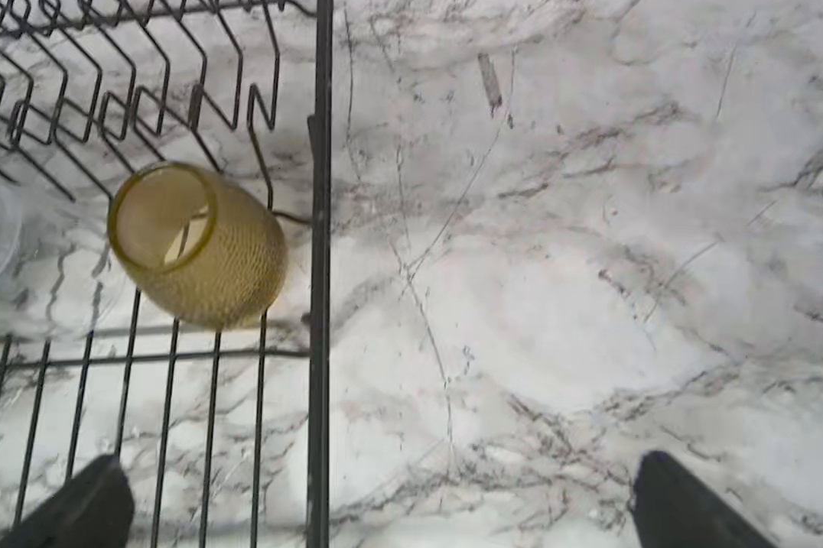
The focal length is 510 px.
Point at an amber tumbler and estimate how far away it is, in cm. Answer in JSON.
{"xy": [198, 244], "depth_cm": 21.7}
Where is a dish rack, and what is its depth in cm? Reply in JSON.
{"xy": [112, 37], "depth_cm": 41.2}
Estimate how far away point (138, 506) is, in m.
0.28
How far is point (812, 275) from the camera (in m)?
0.29
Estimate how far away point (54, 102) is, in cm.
39.7
